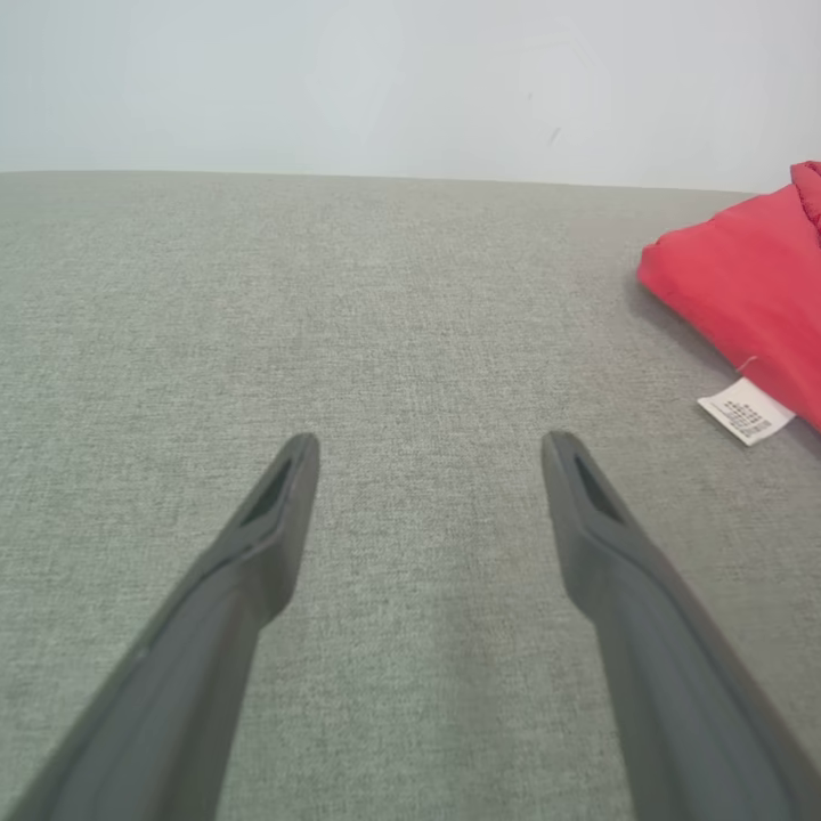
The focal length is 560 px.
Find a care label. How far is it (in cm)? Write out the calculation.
Pixel: (745, 408)
Endpoints: (724, 390), (774, 433)
Apparent size = √((774 - 724)² + (433 - 390)²) = 66 px
Physical size ≈ 2.6 cm
Distance = focal length · physical size / apparent size = 560 · 2.6 / 66 = 22.1 cm
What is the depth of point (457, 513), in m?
0.182
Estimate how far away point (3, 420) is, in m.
0.193
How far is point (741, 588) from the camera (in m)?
0.174
